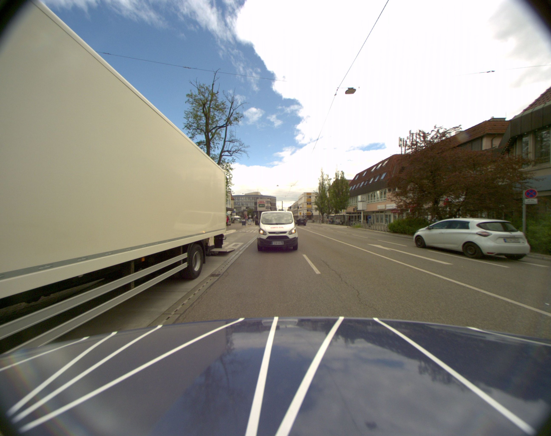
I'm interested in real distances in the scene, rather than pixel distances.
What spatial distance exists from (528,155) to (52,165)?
2153 centimetres

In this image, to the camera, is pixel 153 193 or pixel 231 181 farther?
pixel 231 181

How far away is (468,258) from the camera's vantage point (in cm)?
799

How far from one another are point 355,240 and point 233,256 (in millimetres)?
9080

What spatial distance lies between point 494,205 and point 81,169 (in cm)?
1777

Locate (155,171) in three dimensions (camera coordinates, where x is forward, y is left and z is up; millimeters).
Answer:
(3357, 2102, 835)

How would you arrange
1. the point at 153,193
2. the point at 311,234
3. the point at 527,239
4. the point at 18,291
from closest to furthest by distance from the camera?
the point at 18,291 → the point at 153,193 → the point at 527,239 → the point at 311,234

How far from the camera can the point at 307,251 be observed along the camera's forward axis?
32.2 feet

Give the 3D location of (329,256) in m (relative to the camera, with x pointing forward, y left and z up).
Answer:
(8.51, -2.32, -1.57)

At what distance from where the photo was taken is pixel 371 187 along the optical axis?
40.0m

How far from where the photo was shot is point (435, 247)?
886 cm

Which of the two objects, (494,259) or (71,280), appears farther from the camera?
(494,259)

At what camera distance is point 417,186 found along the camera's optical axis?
17231mm

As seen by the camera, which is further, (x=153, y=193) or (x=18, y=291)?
(x=153, y=193)

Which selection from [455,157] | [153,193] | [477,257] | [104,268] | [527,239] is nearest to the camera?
[104,268]

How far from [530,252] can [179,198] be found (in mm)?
9854

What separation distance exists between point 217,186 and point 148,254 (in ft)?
13.3

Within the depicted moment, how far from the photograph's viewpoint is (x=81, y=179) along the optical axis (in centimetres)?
210

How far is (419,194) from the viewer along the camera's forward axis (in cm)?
1762

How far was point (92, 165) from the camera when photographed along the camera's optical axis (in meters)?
2.20

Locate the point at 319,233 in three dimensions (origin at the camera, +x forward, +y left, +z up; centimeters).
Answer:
(2005, -441, -140)

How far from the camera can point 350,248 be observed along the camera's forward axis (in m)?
10.3

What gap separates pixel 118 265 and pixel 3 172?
144 cm
